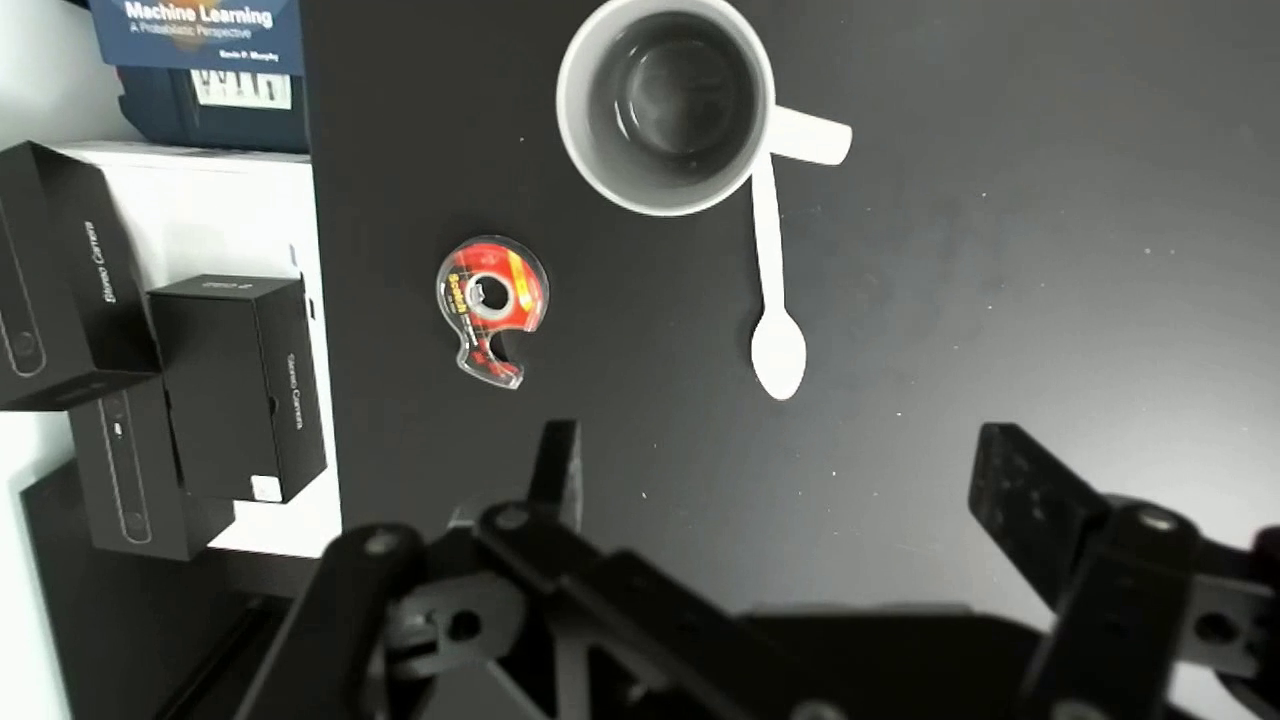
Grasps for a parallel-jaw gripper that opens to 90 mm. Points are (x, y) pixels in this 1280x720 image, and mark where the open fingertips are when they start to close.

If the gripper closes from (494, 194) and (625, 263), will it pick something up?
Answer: No

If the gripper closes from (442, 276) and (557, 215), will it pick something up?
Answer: No

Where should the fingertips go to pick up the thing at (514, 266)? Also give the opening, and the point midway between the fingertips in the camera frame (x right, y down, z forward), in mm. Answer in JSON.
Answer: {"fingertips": [[426, 279], [557, 331]], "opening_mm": 86, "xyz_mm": [-93, -36, 452]}

